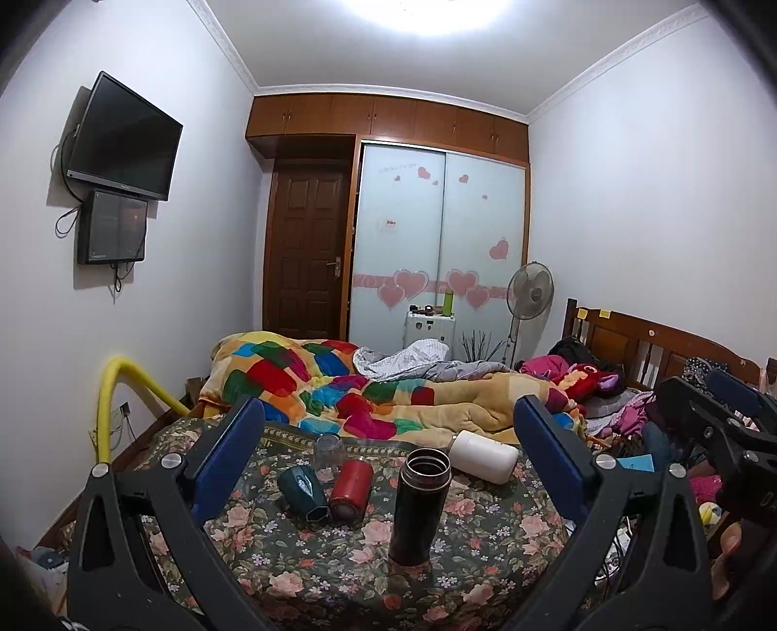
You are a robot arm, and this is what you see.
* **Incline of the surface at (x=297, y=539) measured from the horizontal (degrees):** 0°
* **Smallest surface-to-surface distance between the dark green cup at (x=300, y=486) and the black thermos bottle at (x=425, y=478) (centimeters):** 12.4 cm
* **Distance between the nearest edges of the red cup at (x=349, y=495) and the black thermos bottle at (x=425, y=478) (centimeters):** 8.4 cm
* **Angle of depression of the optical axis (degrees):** 11°
